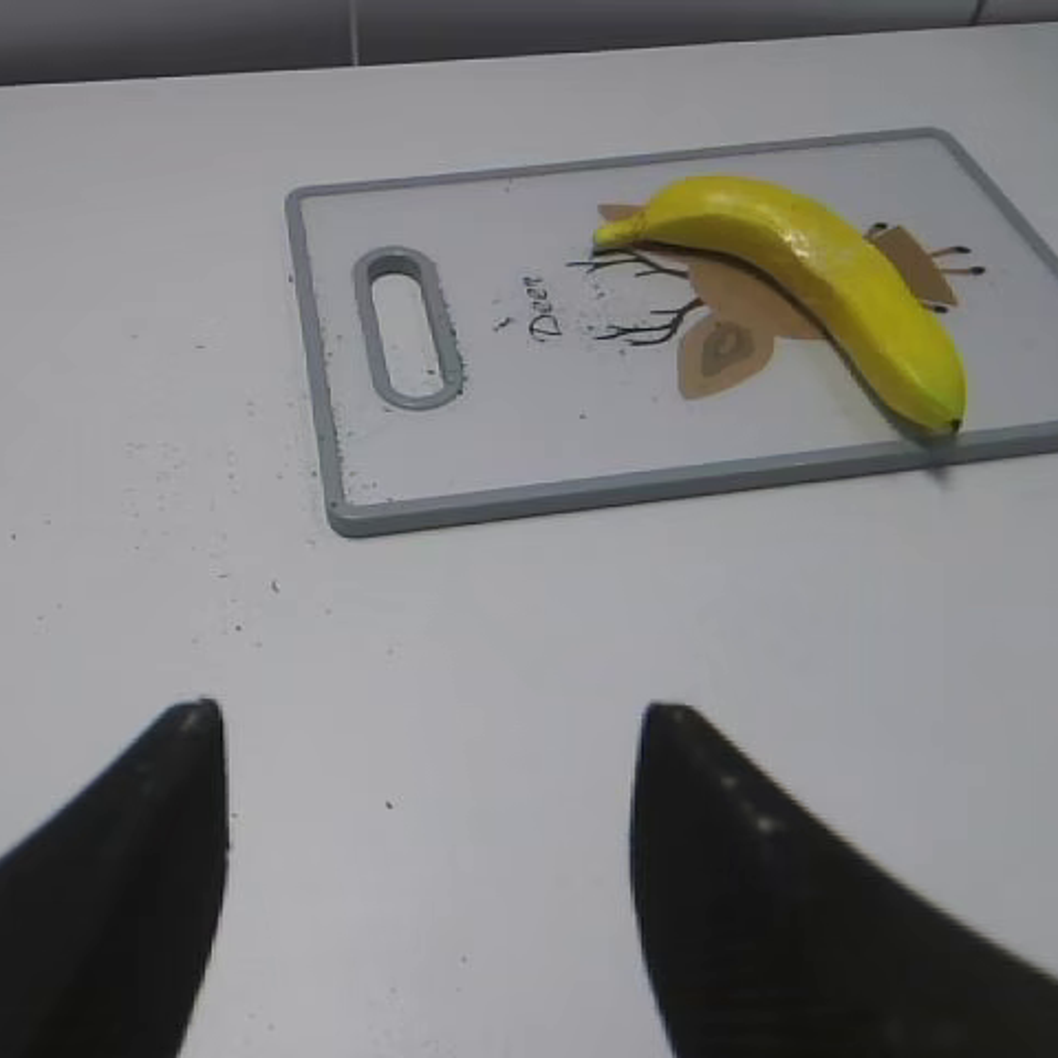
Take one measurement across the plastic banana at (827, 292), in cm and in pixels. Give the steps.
Actual size ≈ 16.1 cm
Opposite edges: (656, 197), (962, 367)
Apparent size = √((962 - 656)² + (367 - 197)²) = 350 px
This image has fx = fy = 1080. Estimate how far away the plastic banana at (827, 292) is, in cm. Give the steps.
Depth = focal length · actual size / apparent size = 1080 · 16.1 / 350 = 49.7 cm
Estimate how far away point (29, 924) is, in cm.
7.5
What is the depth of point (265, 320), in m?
0.51
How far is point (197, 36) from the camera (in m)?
0.67
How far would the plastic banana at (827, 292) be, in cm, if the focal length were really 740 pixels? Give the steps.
Depth = focal length · actual size / apparent size = 740 · 16.1 / 350 = 34.0 cm
